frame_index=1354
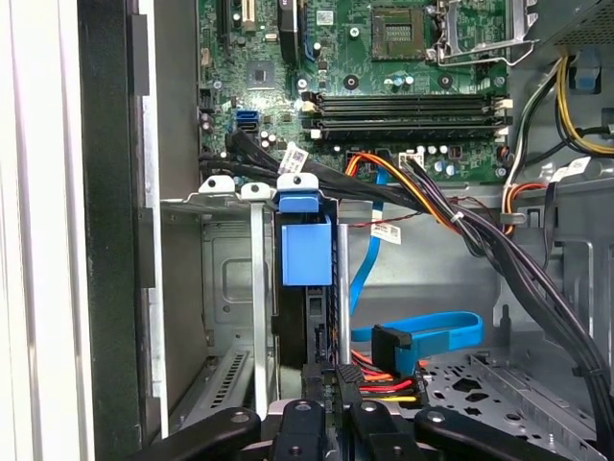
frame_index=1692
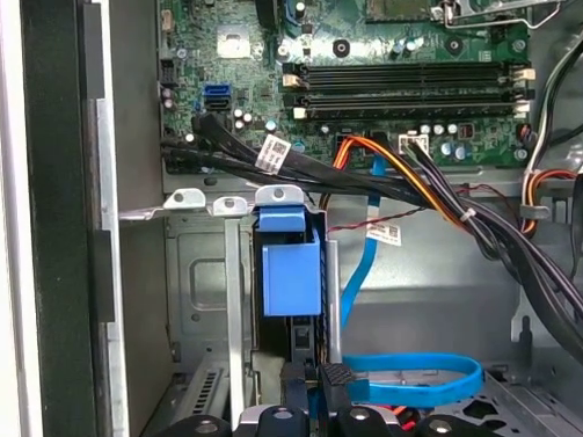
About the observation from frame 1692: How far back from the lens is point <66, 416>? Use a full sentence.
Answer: Relative to the camera, point <66, 416> sits at a depth of 15.3cm.
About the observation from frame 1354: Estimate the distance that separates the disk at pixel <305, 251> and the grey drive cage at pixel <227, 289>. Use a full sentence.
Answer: Measured point to point, the disk at pixel <305, 251> and the grey drive cage at pixel <227, 289> are 17.0cm apart.
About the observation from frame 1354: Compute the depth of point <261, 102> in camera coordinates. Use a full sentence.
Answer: The distance from the camera to point <261, 102> comes out to 30.0cm.
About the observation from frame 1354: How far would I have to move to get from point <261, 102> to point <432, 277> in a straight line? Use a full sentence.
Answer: In the real scene, point <261, 102> and point <432, 277> are separated by 20.3cm, point to point.
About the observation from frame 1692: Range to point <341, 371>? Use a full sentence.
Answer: Seen from the camera, point <341, 371> lies at a depth of 15.3cm.
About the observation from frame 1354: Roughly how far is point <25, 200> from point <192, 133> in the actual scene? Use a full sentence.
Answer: The vector from point <25, 200> to point <192, 133> has a length of 16.7cm.
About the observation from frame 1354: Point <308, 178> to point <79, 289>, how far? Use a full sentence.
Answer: The real-world distance between point <308, 178> and point <79, 289> is approximately 26.2cm.
